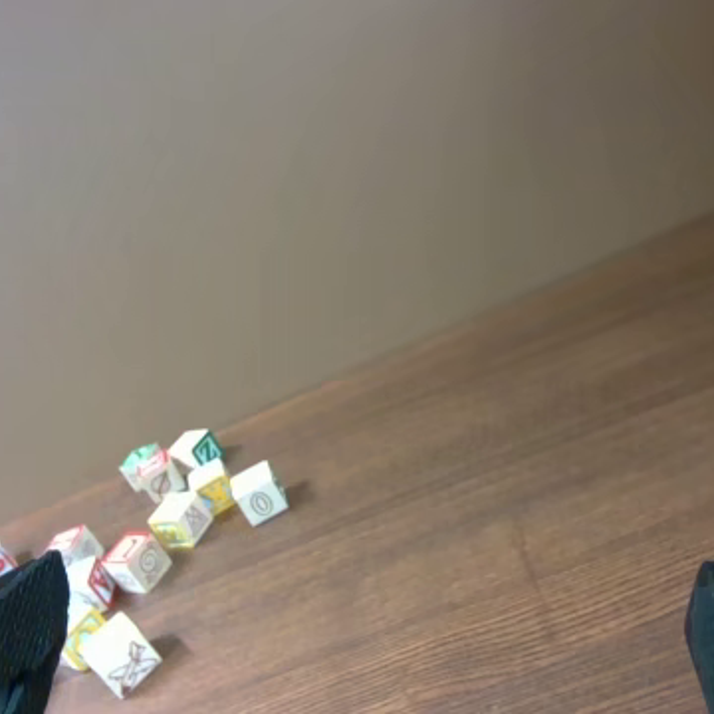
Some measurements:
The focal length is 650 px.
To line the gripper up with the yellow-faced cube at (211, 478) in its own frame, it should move 0.132 meters to the left and 0.221 meters down.
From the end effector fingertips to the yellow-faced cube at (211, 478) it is 0.426 meters.
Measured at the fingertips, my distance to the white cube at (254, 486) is 0.382 meters.
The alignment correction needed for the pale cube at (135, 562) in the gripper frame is 0.171 meters to the left and 0.246 meters down.
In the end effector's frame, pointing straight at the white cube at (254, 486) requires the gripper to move down.
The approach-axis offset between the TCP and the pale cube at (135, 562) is 0.274 meters.
